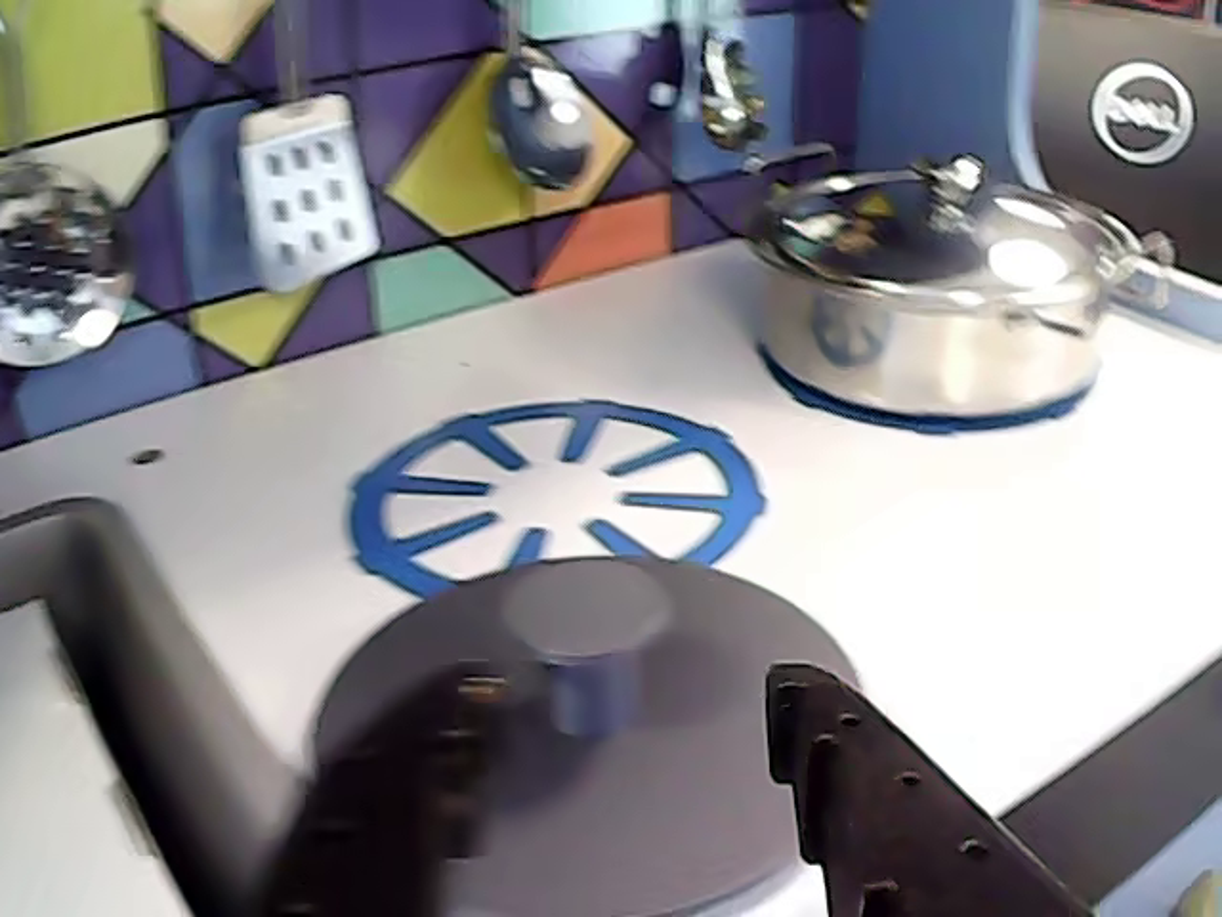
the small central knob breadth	2.4cm
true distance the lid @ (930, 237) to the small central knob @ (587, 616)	17.3cm
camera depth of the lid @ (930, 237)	33.0cm
